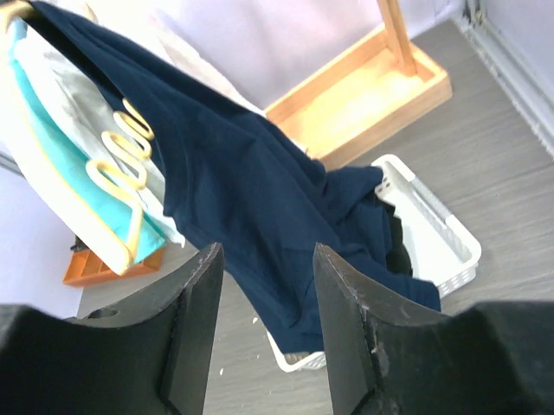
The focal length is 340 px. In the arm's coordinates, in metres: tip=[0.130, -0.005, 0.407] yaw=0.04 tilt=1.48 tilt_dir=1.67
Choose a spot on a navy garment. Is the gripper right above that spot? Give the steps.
Navy garment: at (245, 190)
Spot straight below the gripper: (433, 371)
Offset right in the image ≈ -0.105 m
Offset up in the image ≈ 0.152 m
Image right, in the arm's axes = (cos(yaw), sin(yaw)) = (cos(0.04), sin(0.04)) = (0.999, 0.040)
Image up, in the arm's axes = (-sin(yaw), cos(yaw)) = (-0.040, 0.999)
Move = offset right × image right + offset up × image up = -0.105 × (0.999, 0.040) + 0.152 × (-0.040, 0.999) = (-0.111, 0.148) m
New position = tip + move = (0.130, -0.005) + (-0.111, 0.148) = (0.019, 0.143) m
Length of the move = √((-0.111)² + 0.148²) = 0.185 m
Lined up (within 0.02 m)? 0.185 ≥ 0.02, so no
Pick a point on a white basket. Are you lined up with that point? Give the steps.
White basket: at (443, 250)
Spot straight below the gripper: (433, 371)
Offset right in the image ≈ 0.053 m
Offset up in the image ≈ 0.157 m
Image right, in the arm's axes = (cos(yaw), sin(yaw)) = (cos(0.04), sin(0.04)) = (0.999, 0.040)
Image up, in the arm's axes = (-sin(yaw), cos(yaw)) = (-0.040, 0.999)
Move = offset right × image right + offset up × image up = 0.053 × (0.999, 0.040) + 0.157 × (-0.040, 0.999) = (0.047, 0.159) m
New position = tip + move = (0.130, -0.005) + (0.047, 0.159) = (0.177, 0.154) m
Length of the move = √(0.047² + 0.159²) = 0.166 m
Lined up (within 0.02 m)? 0.166 ≥ 0.02, so no
